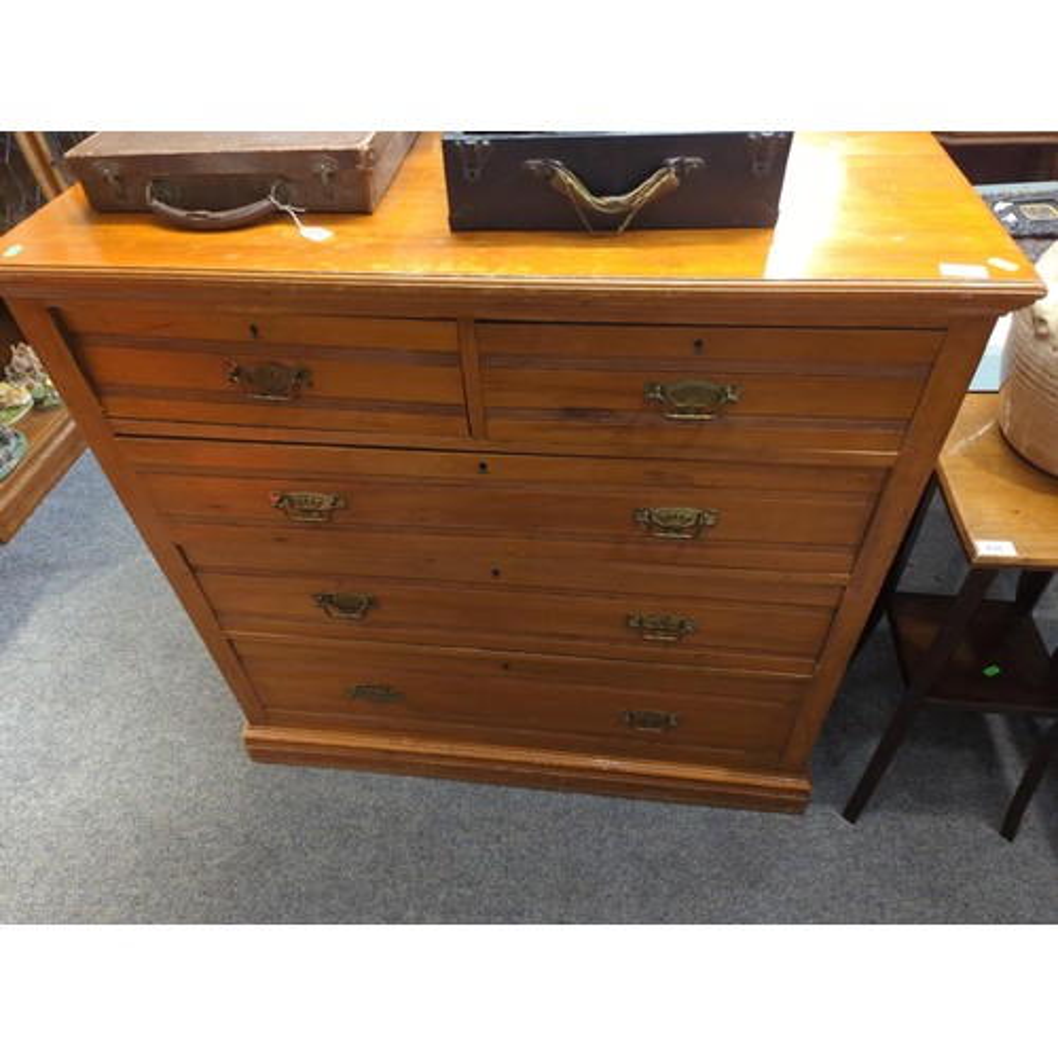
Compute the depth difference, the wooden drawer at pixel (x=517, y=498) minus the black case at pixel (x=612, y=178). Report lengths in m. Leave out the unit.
0.20
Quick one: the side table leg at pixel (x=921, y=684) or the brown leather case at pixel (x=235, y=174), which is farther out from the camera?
side table leg
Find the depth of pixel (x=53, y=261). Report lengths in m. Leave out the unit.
1.23
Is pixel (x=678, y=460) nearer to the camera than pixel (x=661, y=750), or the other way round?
pixel (x=678, y=460)
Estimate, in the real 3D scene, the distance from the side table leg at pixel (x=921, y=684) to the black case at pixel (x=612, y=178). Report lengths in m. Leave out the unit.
0.89
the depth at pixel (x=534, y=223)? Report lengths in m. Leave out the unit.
1.23
